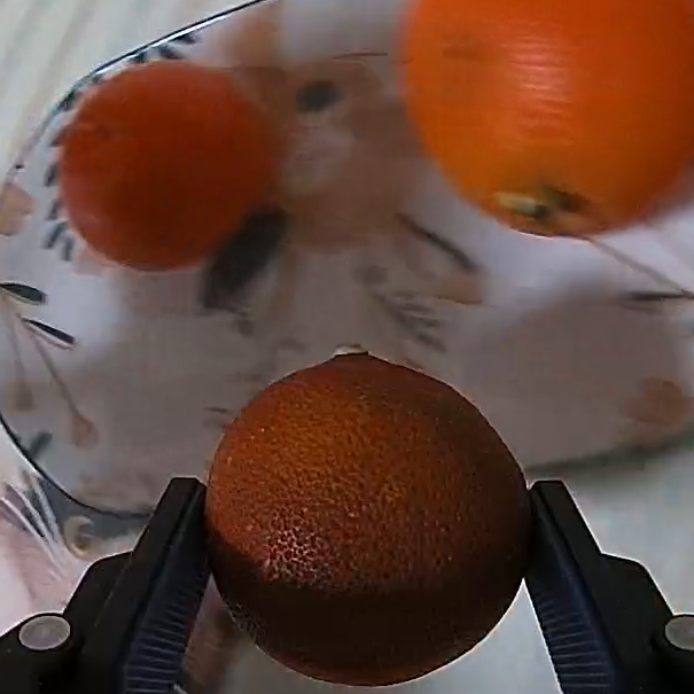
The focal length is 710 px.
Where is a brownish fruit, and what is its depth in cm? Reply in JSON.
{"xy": [366, 509], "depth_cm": 9.5}
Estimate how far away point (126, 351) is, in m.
0.23
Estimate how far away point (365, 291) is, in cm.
21.0
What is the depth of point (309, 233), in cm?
22.0
